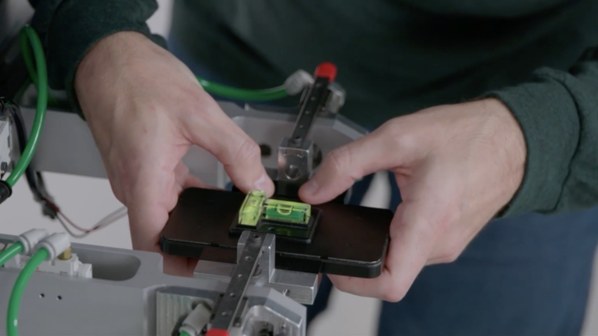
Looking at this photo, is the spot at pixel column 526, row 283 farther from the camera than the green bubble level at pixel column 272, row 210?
yes

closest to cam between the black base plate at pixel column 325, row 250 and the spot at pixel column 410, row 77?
black base plate at pixel column 325, row 250

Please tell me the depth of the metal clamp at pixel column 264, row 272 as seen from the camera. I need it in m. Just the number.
0.672

